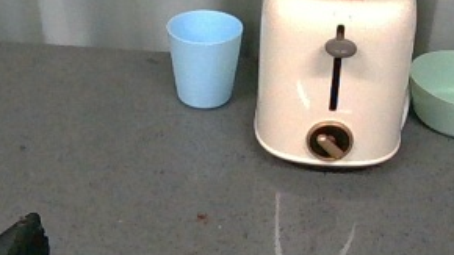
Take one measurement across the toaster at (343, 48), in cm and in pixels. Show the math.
True size: about 12.6 cm
Edge pixels: (260, 41), (411, 55)
Size in the image = sqrt((411 - 260)^2 + (55 - 41)^2) = 152 px
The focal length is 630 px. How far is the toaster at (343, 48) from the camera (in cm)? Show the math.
Depth = focal length * true size / size in the image = 630 * 12.6 / 152 = 52.2 cm
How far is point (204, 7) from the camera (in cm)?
73.7
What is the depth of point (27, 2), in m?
0.779
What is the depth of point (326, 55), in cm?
50.2
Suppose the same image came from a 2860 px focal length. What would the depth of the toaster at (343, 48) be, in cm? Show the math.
Depth = focal length * true size / size in the image = 2860 * 12.6 / 152 = 237.1 cm
